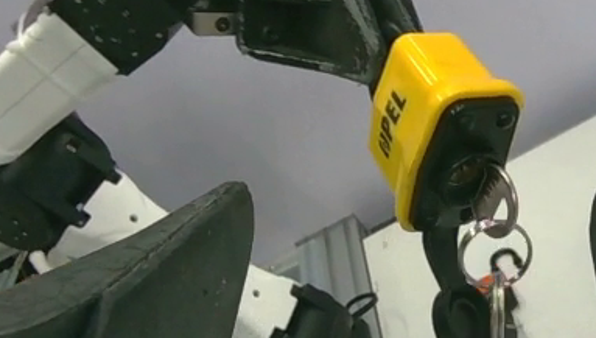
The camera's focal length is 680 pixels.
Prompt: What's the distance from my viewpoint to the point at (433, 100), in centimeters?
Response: 16.7 cm

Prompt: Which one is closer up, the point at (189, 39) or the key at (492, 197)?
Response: the key at (492, 197)

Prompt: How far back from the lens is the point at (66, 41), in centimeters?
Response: 41.6 cm

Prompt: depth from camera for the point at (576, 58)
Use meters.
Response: 0.821 m

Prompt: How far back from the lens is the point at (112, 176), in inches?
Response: 23.1 in

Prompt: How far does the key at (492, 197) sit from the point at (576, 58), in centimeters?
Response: 73.0 cm

